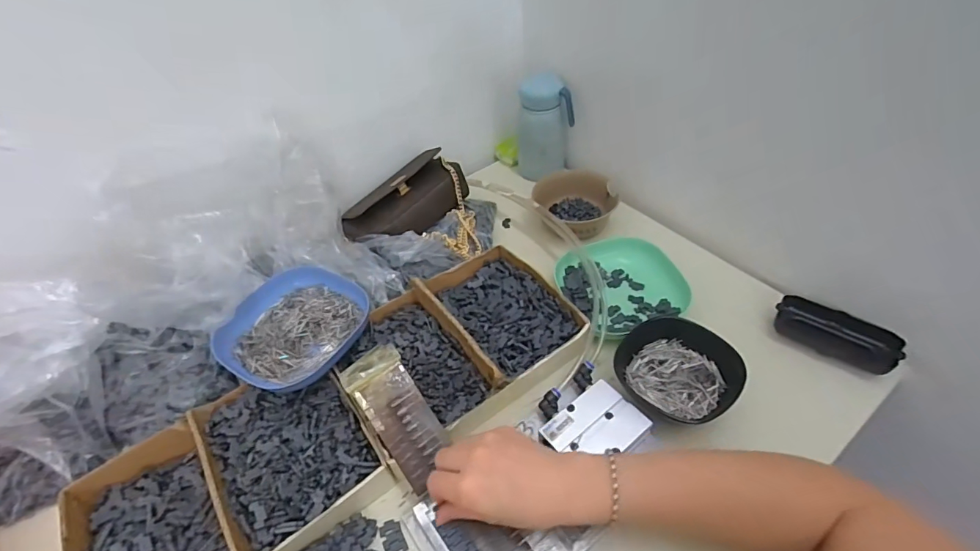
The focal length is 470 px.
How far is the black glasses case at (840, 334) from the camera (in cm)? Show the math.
Endpoints: (775, 306), (905, 358)
Actual span ~ 14.4 cm
Span in the image = sqrt((905 - 775)**2 + (358 - 306)**2) = 140 px
Distance = focal length * actual span / span in the image = 470 * 14.4 / 140 = 48.3 cm
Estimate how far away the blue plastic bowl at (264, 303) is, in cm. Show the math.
Endpoints: (241, 380), (344, 277)
Actual span ~ 15.6 cm
Span in the image = sqrt((344 - 241)**2 + (380 - 277)**2) = 146 px
Distance = focal length * actual span / span in the image = 470 * 15.6 / 146 = 50.2 cm
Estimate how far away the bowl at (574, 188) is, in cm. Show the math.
Endpoints: (543, 177), (604, 228)
Actual span ~ 10.8 cm
Span in the image = sqrt((604 - 543)**2 + (228 - 177)**2) = 80 px
Distance = focal length * actual span / span in the image = 470 * 10.8 / 80 = 63.5 cm
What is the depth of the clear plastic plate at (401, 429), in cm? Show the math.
Endpoints: (343, 371), (426, 493)
Actual span ~ 13.1 cm
Span in the image = sqrt((426 - 343)**2 + (493 - 371)**2) = 148 px
Distance = focal length * actual span / span in the image = 470 * 13.1 / 148 = 41.6 cm
